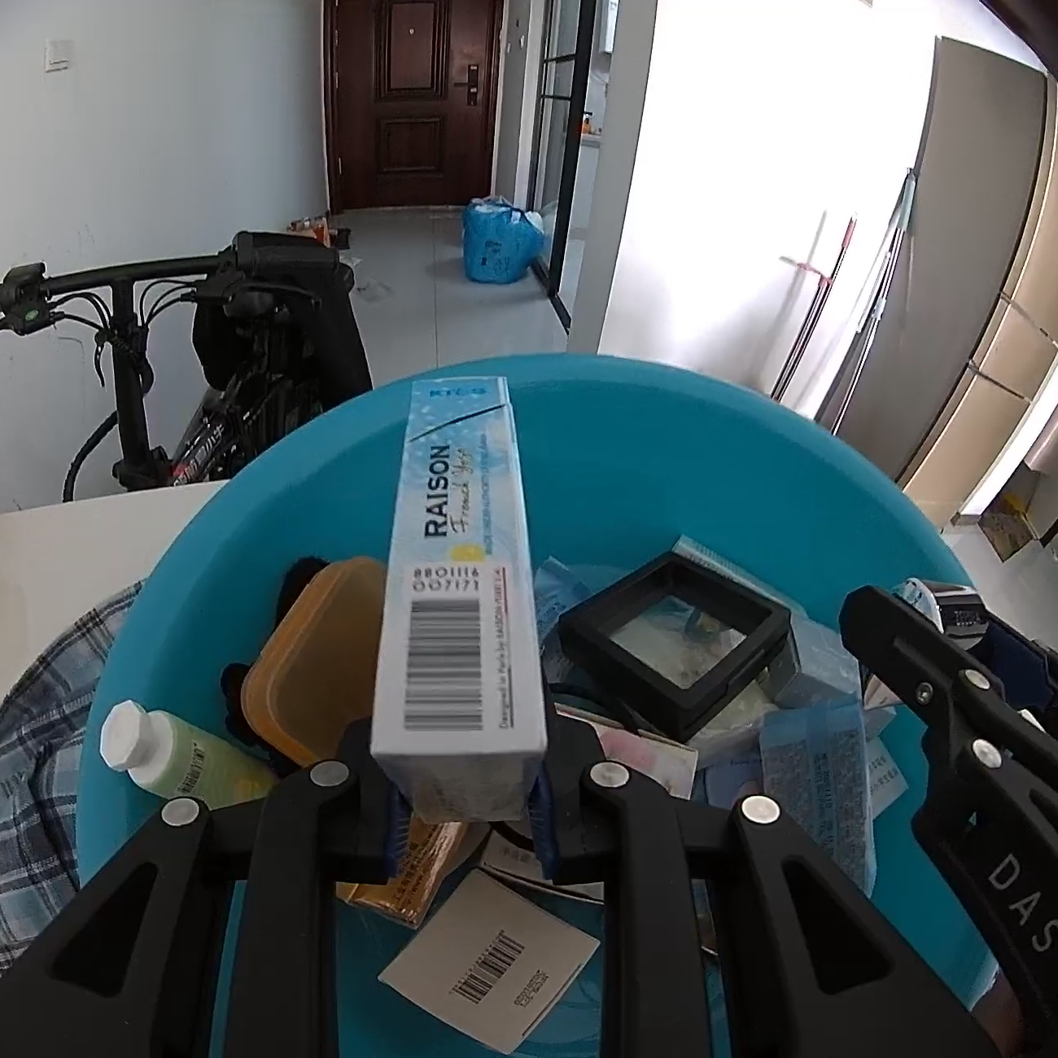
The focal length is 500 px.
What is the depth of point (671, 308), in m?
1.238
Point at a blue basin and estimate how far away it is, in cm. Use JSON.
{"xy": [634, 456], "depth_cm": 22.0}
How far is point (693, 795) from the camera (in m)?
0.163
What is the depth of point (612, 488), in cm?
22.8
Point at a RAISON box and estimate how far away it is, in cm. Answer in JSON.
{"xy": [461, 570], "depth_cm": 9.2}
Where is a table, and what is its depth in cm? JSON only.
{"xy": [63, 539], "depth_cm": 26.2}
